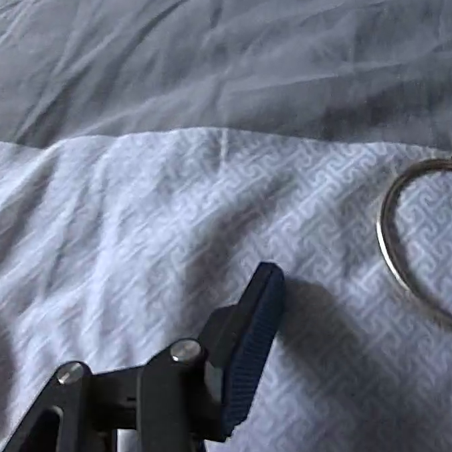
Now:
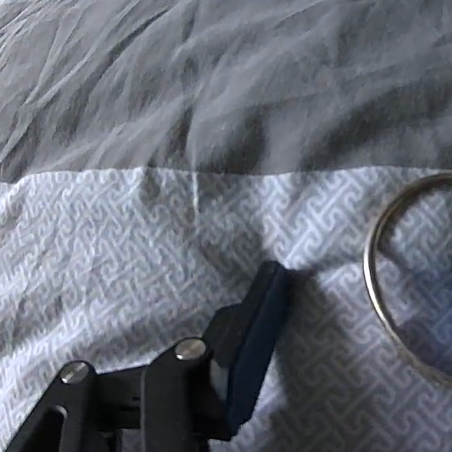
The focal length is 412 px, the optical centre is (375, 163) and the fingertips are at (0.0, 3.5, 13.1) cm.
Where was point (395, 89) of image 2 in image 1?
[402, 83]
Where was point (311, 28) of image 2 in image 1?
[330, 28]
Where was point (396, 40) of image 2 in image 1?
[403, 44]
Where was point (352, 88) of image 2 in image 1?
[367, 79]
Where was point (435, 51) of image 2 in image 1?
[434, 55]
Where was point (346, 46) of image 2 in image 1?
[362, 46]
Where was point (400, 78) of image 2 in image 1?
[406, 75]
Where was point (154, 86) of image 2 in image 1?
[185, 66]
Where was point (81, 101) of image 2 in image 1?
[112, 75]
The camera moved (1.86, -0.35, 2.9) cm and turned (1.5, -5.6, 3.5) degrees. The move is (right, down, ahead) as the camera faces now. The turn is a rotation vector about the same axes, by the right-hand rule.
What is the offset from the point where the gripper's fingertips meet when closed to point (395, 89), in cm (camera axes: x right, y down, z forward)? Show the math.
Same point in image 1: (402, 83)
Lens distortion: small
With the camera's turn undone = (402, 83) rotated by (-1.5, 5.6, -3.5) degrees = (438, 91)
Disparity in x = 438 - 395 = 43 px
Pixels from centre = 438 - 375 = 63 px
Depth = (focal length · move right - pixels from centre · move ahead) / disparity = (412 · 1.86 - 63 · 2.9) / 43 = (766.32 - 182.7) / 43 = 583.62 / 43 = 13.6 cm
Right of the camera = (x - centre x) · depth / focal length = (395 - 375) · 13.6 / 412 = 0.7 cm
Down from the camera = (y - centre y) · depth / focal length = (89 - 163) · 13.6 / 412 = -2.4 cm
Offset = (right, down, depth) - fingertips = (0.7, -2.4, 13.6) - (0.0, 3.5, 13.1) = (0.7, -5.9, 0.5) cm
Between the fingers? no
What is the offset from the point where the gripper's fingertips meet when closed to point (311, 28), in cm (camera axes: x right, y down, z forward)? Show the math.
Same point in image 1: (330, 28)
Lens distortion: small
With the camera's turn undone = (330, 28) rotated by (-1.5, 5.6, -3.5) degrees = (363, 42)
Disparity in x = 363 - 311 = 52 px
Pixels from centre = 363 - 375 = -12 px
Depth = (focal length · move right - pixels from centre · move ahead) / disparity = (412 · 1.86 - (-12) · 2.9) / 52 = (766.32 - (-34.8)) / 52 = 801.12 / 52 = 15.4 cm
Right of the camera ≈ -2.5 cm
Down from the camera ≈ -5.3 cm
Offset = (right, down, depth) - fingertips = (-2.5, -5.3, 15.4) - (0.0, 3.5, 13.1) = (-2.5, -8.8, 2.3) cm
Between the fingers? no
